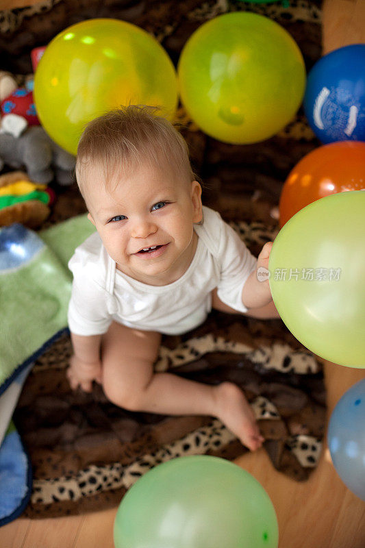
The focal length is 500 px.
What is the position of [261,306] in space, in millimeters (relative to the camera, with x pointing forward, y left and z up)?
(1145, -181, -75)

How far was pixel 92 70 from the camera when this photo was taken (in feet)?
3.77

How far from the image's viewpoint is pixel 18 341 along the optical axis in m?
1.22

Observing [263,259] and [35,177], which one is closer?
[263,259]

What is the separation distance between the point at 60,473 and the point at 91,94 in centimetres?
88

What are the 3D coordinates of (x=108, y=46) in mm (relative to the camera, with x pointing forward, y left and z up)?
(1179, 175, 540)

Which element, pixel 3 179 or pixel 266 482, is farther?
pixel 3 179

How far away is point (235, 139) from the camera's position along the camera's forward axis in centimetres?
137

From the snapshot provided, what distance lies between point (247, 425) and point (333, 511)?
0.26 m

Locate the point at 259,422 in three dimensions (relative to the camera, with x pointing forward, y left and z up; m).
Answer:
(1.21, -0.19, -0.36)

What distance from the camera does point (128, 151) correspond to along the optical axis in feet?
2.72

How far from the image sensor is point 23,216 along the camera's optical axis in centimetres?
135

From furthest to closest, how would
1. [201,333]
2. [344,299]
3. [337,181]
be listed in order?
[201,333] → [337,181] → [344,299]

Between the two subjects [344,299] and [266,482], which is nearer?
[344,299]

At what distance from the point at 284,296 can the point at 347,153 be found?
0.53 meters

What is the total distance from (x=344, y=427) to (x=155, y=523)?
1.35 ft

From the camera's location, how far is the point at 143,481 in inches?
37.8

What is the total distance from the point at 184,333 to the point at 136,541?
56cm

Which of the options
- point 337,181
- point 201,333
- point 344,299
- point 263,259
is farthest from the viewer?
point 201,333

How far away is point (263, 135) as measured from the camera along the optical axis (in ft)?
4.43

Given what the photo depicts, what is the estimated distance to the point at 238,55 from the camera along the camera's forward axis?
1.21m

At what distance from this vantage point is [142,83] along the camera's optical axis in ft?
3.83

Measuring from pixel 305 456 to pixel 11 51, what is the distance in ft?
4.83
